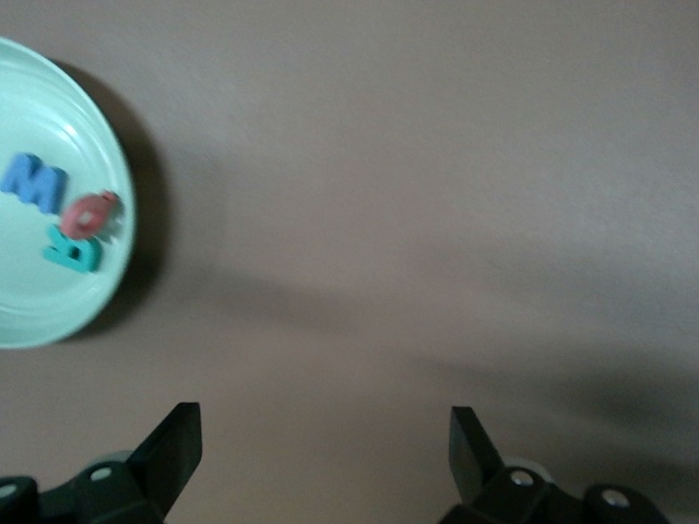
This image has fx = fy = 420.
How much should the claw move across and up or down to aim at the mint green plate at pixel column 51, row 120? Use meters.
Left 0.190 meters; up 0.149 meters
